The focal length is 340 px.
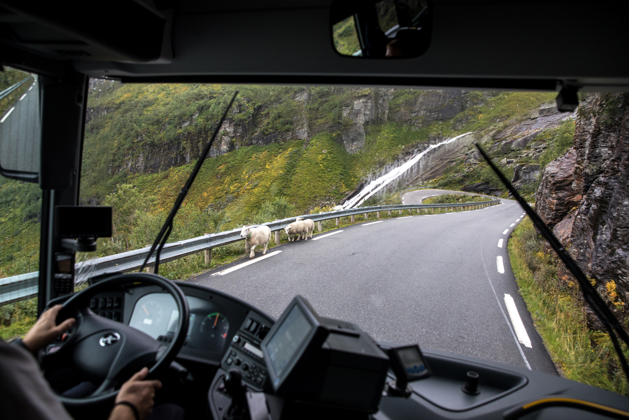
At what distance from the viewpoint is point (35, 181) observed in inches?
95.5

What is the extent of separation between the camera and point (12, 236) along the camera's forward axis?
2273mm

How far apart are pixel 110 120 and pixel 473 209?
92.7ft

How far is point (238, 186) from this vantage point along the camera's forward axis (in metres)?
4.04

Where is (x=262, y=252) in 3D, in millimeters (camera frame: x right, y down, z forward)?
(-1297, 1062, 8367)

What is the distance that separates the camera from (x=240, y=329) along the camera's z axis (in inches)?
77.3

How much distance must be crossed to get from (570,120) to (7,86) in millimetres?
6137

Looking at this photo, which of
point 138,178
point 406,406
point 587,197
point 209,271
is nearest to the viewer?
point 406,406

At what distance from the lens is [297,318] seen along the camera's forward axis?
1.52 metres

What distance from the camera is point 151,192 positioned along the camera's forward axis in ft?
10.1

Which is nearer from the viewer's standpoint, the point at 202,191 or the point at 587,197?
the point at 202,191

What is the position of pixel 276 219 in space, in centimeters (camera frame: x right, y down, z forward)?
(-134, 35, 1192)

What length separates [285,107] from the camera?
9.64ft

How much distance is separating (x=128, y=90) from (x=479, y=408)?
3382mm

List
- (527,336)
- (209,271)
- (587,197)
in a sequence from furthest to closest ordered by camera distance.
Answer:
(209,271), (587,197), (527,336)

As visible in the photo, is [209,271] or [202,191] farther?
[209,271]

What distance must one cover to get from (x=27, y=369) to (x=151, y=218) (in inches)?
101

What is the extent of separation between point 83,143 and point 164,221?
87 centimetres

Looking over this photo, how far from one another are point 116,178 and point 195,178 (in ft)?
3.19

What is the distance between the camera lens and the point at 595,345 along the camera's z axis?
3.82 meters

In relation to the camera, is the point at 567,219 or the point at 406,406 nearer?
the point at 406,406

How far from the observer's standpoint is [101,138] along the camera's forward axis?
2744 mm

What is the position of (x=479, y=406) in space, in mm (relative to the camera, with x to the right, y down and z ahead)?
(912, 1087, 1866)
